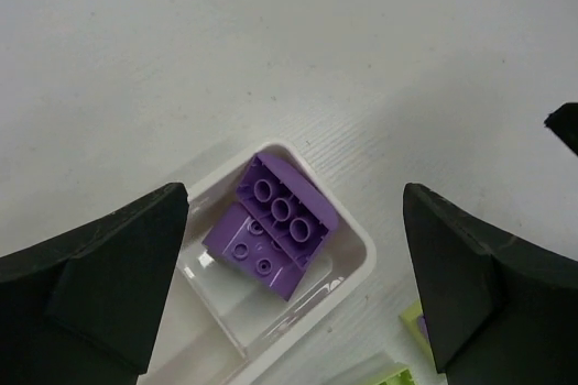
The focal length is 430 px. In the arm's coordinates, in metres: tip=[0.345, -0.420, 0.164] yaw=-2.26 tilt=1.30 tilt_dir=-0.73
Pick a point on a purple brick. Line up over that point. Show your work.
Purple brick: pixel (238, 239)
Going straight down, the gripper lands at: (281, 244)
Error right in the picture ~ -0.024 m
Error up in the picture ~ 0.004 m
Picture right, in the arm's axes = (cos(yaw), sin(yaw)) = (cos(-2.26), sin(-2.26)) = (-0.636, -0.772)
Picture up, in the arm's axes = (-sin(yaw), cos(yaw)) = (0.772, -0.636)
Move = error right * picture right + error up * picture up = -0.024 * (-0.636, -0.772) + 0.004 * (0.772, -0.636) = (0.018, 0.016) m
Target = tip + move = (0.345, -0.420) + (0.018, 0.016) = (0.363, -0.404) m
Length of the move = sqrt(0.018**2 + 0.016**2) = 0.024 m
Lined up before the move (within 0.02 m)? 0.024 >= 0.02, so no
